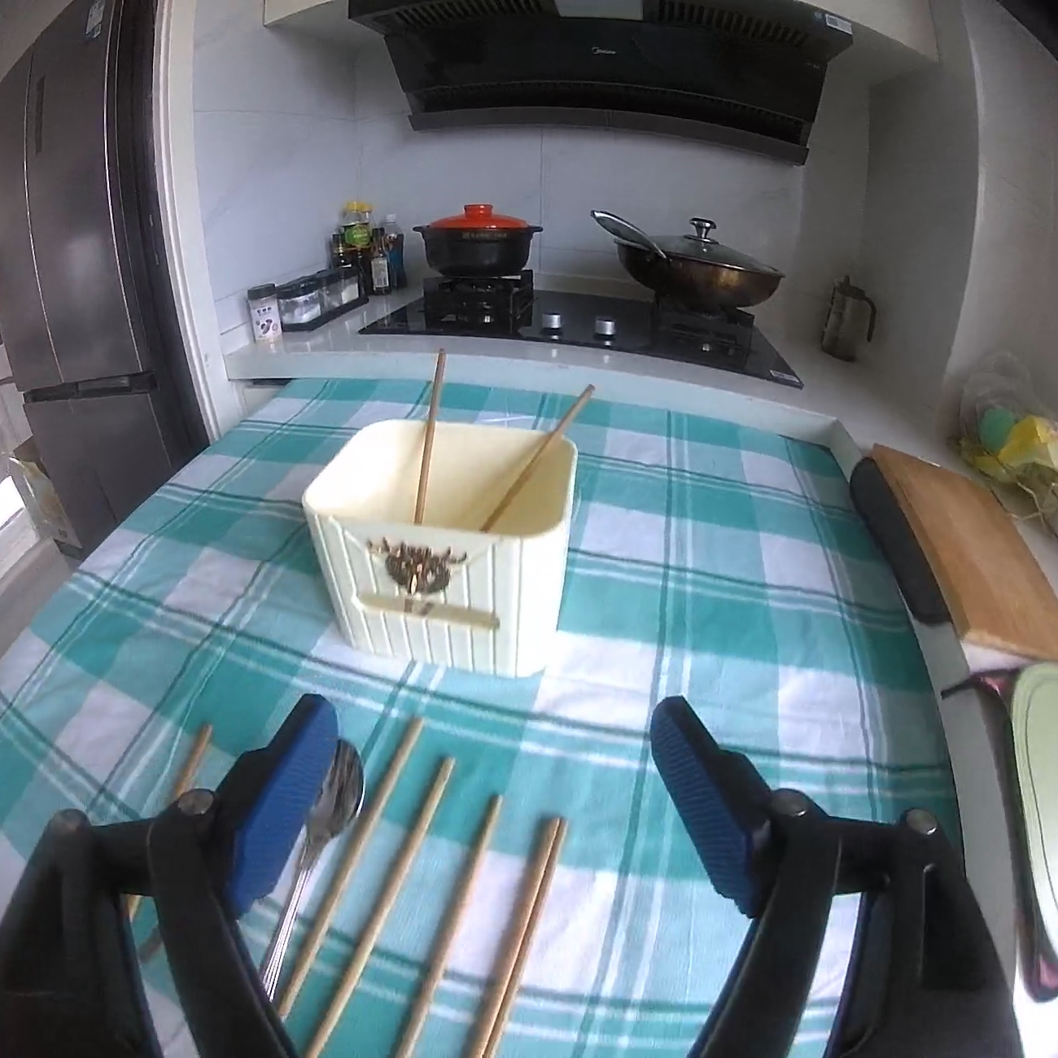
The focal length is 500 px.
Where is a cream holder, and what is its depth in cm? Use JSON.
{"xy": [452, 554], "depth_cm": 27.5}
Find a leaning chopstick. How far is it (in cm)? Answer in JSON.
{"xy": [535, 459], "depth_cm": 34.7}
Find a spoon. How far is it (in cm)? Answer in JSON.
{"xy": [317, 831], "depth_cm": 24.9}
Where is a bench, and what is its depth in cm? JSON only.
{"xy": [704, 522], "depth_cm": 47.2}
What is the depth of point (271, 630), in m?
0.38
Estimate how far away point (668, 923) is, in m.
0.21
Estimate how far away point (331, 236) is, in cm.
97.7
